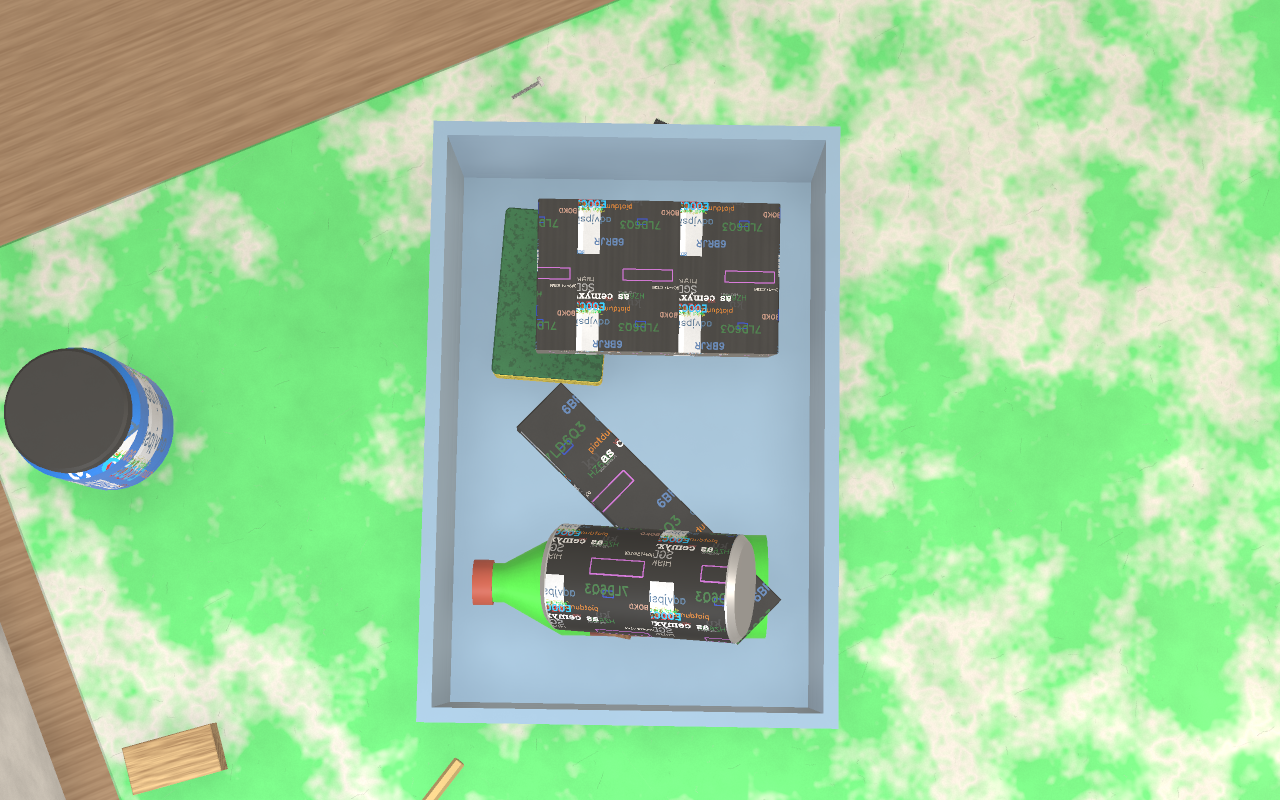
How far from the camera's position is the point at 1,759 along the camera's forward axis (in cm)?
195.2

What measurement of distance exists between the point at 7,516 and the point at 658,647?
41.64 inches

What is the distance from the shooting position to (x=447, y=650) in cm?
131.2

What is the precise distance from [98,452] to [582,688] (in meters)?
0.35

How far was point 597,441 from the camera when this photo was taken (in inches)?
48.66

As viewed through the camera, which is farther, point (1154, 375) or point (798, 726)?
point (1154, 375)

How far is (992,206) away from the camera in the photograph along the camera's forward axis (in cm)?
137.8

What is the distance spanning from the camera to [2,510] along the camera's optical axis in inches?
84.03

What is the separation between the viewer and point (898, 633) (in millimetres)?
1342

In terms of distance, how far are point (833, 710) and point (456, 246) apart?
39.9 cm

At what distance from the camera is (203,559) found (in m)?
1.35

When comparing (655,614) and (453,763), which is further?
(453,763)

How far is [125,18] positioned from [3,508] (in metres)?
0.56

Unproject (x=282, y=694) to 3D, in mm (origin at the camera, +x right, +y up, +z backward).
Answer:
(-242, -200, -1338)

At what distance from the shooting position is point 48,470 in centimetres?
125.9

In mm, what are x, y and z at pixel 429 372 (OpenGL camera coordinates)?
(-133, 17, -1244)

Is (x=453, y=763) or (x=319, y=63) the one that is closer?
(x=453, y=763)
